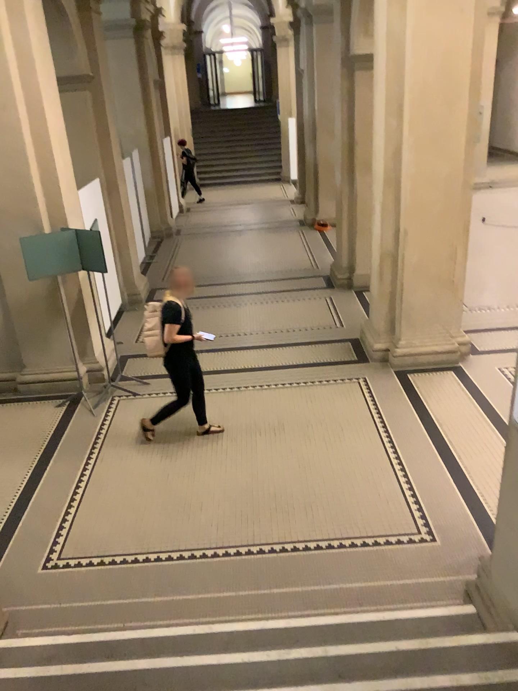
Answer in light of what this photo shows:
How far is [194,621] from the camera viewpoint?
335cm

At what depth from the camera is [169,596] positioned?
12.0 feet

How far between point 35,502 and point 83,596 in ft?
3.76

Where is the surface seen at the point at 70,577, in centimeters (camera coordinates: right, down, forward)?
(-126, 161, 385)

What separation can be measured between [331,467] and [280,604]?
4.85 feet

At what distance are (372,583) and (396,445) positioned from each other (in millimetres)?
1544

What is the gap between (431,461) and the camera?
4754 millimetres

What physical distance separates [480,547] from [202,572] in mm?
1875

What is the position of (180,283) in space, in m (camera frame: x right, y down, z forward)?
(-0.65, -0.46, 4.81)

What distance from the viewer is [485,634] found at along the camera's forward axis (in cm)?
297

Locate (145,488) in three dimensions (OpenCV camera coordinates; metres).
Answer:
(-0.91, 1.22, 4.66)

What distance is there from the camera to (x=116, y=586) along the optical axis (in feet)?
12.4

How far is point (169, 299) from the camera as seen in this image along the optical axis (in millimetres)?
4773

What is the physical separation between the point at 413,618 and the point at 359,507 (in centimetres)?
114

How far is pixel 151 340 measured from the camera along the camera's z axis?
480cm

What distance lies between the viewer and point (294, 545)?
4012 millimetres

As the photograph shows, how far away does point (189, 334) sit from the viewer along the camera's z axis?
4820 mm
